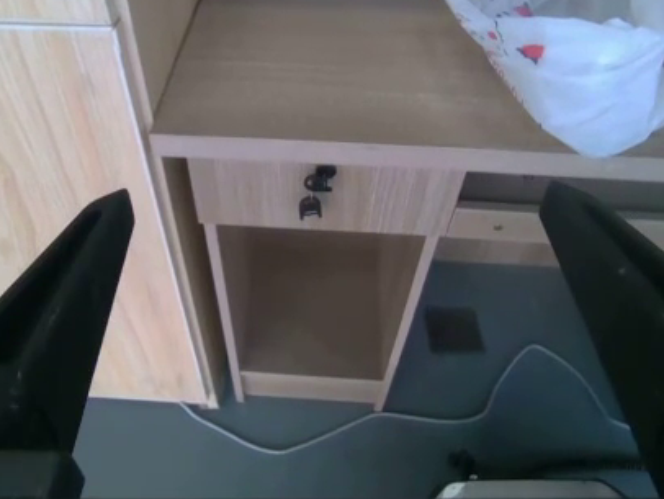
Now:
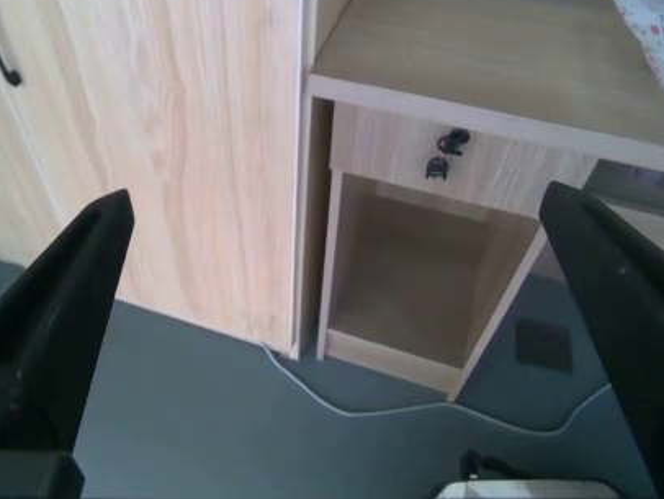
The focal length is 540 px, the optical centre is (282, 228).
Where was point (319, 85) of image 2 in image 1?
[165, 145]
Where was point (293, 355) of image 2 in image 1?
[212, 404]
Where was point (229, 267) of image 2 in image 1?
[118, 338]
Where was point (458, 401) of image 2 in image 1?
[386, 409]
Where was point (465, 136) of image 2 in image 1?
[331, 171]
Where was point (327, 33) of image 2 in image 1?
[164, 82]
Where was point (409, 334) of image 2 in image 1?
[324, 356]
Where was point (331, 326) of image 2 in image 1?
[243, 368]
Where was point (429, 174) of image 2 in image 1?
[303, 213]
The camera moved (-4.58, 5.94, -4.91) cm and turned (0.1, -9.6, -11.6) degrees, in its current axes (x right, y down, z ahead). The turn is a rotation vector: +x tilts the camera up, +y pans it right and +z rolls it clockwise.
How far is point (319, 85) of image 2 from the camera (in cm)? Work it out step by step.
Match in image 1: (165, 145)
Lens distortion: small
Without the rotation = (165, 145) rotated by (-0.1, 9.6, 11.6) degrees = (275, 135)
Disparity in y = 135 - 85 = 50 px
Pixels from centre = 135 - 228 = -93 px
Depth = (focal length × move down - pixels from centre × move ahead) / disparity = (540 × 5.94 - (-93) × (-4.91)) / 50 = (3207.6 - 456.63) / 50 = 2750.97 / 50 = 55.0 cm
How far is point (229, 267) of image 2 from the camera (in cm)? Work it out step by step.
Match in image 1: (118, 338)
Lens distortion: small
Without the rotation = (118, 338) rotated by (-0.1, 9.6, 11.6) degrees = (194, 310)
Disparity in y = 310 - 267 = 43 px
Pixels from centre = 310 - 228 = 82 px
Depth = (focal length × move down - pixels from centre × move ahead) / disparity = (540 × 5.94 - 82 × (-4.91)) / 43 = (3207.6 - (-402.62)) / 43 = 3610.22 / 43 = 84.0 cm
